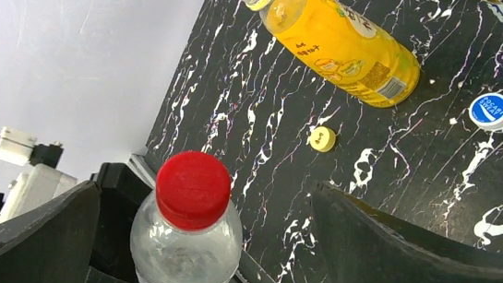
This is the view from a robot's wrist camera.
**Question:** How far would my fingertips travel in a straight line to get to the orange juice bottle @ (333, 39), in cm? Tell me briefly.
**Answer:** My estimate: 21 cm.

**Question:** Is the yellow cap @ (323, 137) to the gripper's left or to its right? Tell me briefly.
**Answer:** The answer is right.

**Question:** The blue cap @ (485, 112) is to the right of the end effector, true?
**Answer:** yes

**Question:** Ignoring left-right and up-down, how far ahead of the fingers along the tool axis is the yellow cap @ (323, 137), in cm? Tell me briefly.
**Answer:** About 21 cm.

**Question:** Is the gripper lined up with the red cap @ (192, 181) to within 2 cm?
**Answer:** yes

